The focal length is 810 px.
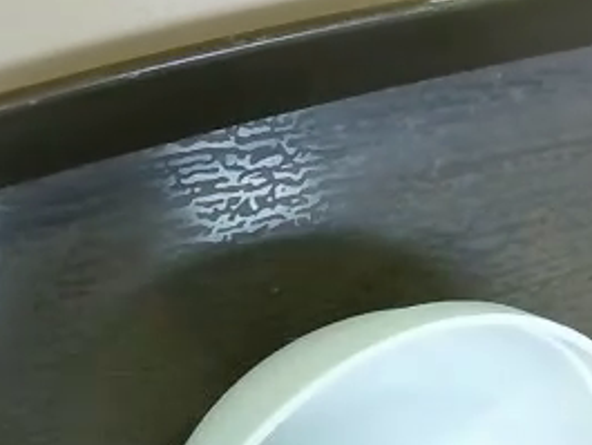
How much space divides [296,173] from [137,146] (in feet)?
0.12

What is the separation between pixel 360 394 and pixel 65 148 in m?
0.07

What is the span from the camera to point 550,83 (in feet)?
0.63

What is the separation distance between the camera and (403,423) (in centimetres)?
16.0

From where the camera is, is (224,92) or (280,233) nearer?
(224,92)

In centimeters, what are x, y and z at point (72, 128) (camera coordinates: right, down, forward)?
(-4.1, -1.8, 14.6)

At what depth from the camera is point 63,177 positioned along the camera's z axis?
0.16m

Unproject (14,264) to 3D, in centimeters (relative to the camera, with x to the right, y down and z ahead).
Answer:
(-5.8, 0.8, 16.1)

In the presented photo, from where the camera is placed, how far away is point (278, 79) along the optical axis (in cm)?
15.7

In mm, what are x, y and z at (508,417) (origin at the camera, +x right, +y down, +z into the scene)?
(44, 39, 159)

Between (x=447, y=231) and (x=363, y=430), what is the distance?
55 millimetres

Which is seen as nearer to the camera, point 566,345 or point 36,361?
point 566,345

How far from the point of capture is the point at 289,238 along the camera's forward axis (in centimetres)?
17.8

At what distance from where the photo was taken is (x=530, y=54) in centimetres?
18.8

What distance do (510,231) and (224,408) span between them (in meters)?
0.09

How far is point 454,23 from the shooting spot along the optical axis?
6.26 inches

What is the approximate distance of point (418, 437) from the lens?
161 mm

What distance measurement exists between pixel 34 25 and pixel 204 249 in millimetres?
59

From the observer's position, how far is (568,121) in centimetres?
19.5

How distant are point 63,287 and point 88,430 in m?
0.03
